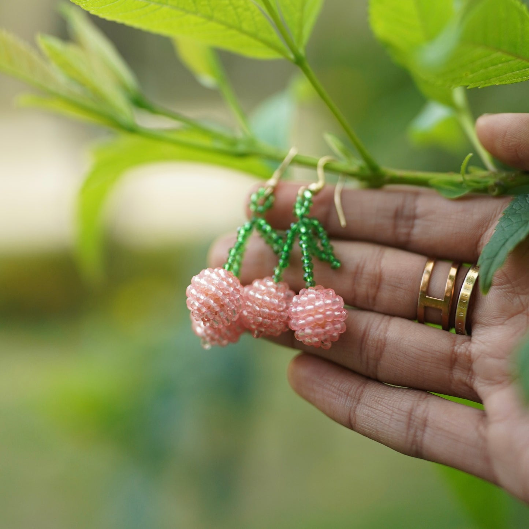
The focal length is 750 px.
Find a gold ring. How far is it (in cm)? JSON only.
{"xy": [435, 301], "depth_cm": 19.8}
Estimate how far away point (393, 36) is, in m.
0.20
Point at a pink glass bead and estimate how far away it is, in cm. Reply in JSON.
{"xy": [317, 317], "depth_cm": 19.0}
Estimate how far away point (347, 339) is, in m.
0.20
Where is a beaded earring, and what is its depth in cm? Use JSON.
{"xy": [227, 289], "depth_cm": 19.3}
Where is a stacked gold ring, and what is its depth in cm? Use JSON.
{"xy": [448, 297], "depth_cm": 19.6}
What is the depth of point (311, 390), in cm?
20.7
